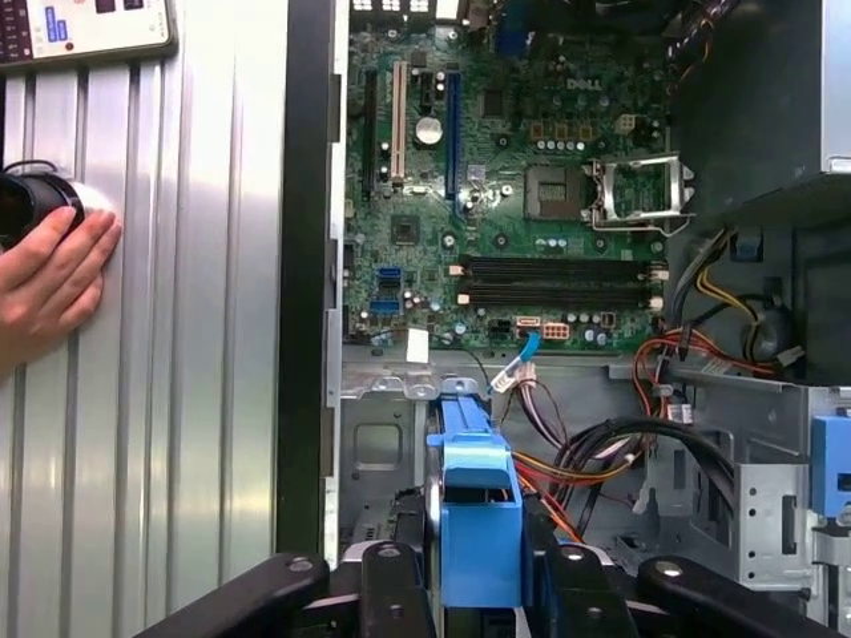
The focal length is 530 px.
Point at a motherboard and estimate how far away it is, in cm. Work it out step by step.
Pixel: (474, 246)
Edge pixels: (502, 346), (510, 33)
Apparent size = √((510 - 502)² + (346 - 33)²) = 313 px
Real size ≈ 24.0 cm
Depth = focal length · real size / apparent size = 530 · 24.0 / 313 = 40.6 cm
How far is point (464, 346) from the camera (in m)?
0.40
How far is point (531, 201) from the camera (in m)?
0.41
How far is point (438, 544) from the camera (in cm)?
14.4
